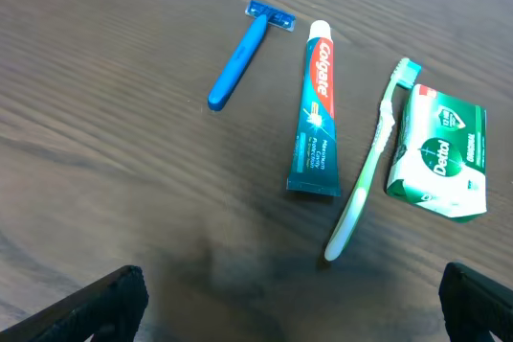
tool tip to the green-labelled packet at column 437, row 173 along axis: 9.7 cm
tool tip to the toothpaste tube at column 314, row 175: 10.5 cm
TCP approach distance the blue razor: 21.7 cm
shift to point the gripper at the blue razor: left: 1.3 cm, up: 7.4 cm
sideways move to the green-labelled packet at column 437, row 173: right: 9.3 cm
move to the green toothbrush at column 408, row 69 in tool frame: right: 10.1 cm, up: 3.5 cm, forward: 19.4 cm
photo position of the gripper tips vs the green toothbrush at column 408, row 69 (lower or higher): lower
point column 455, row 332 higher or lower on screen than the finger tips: lower
